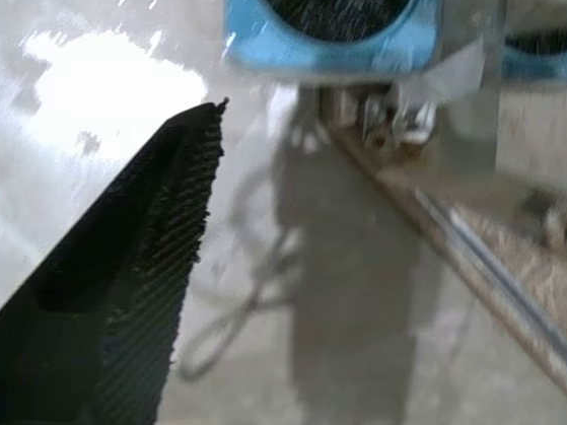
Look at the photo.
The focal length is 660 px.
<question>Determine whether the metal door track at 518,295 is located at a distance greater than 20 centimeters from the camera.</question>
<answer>Yes</answer>
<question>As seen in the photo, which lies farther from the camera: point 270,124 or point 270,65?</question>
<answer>Point 270,124</answer>
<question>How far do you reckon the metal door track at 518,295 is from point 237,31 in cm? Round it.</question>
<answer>Roughly 29 centimeters</answer>
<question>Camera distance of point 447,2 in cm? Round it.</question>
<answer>Roughly 29 centimeters</answer>
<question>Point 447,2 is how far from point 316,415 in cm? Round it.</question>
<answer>Roughly 34 centimeters</answer>
